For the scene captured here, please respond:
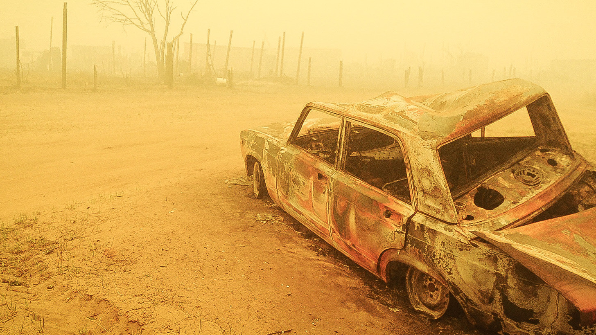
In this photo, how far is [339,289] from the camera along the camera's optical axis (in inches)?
130

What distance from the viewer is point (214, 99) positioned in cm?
1770

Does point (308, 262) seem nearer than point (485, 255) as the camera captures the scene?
No

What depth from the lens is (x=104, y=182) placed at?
607 centimetres

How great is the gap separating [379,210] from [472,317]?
35.3 inches

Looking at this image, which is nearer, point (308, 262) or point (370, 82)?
point (308, 262)

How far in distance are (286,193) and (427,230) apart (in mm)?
1896

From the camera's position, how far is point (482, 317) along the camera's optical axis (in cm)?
242

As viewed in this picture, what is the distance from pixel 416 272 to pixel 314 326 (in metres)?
0.81

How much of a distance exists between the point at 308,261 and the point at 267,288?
59 cm

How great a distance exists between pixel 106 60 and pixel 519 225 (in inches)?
2055

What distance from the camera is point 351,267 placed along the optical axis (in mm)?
3657

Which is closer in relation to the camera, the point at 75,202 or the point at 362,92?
the point at 75,202

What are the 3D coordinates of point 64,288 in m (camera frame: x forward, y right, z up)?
(3.21, -1.74, -0.90)

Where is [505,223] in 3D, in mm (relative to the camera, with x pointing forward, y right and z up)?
(2549, 1318, -358)

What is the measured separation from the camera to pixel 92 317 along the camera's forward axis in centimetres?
288

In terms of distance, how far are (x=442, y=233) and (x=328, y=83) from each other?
3464 centimetres

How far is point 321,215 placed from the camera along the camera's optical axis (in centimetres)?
363

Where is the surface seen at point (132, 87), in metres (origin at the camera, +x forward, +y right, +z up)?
(20.95, -8.21, 4.02)

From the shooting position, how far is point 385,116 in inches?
123

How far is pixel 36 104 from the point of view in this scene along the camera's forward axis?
13.4 meters

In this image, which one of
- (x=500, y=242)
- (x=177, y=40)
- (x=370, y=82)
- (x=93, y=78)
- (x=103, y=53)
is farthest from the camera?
(x=103, y=53)

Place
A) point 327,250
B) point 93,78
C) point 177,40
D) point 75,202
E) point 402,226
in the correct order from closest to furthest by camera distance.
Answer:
point 402,226, point 327,250, point 75,202, point 93,78, point 177,40
